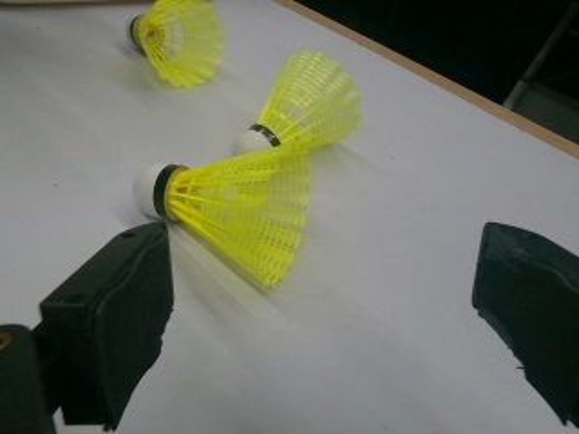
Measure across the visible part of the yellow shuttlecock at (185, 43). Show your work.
Physical size ≈ 6.3 cm
Endpoints: (136, 43), (221, 43)
Size in pixels = 221 − 136 = 85 px
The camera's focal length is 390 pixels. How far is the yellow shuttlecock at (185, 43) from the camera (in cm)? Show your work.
Depth = focal length × physical size / size in pixels = 390 × 6.3 / 85 = 28.9 cm
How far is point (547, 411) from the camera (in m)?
0.166
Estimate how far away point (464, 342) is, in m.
0.182
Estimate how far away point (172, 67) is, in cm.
29.0
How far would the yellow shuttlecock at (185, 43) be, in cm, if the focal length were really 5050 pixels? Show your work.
Depth = focal length × physical size / size in pixels = 5050 × 6.3 / 85 = 374.3 cm
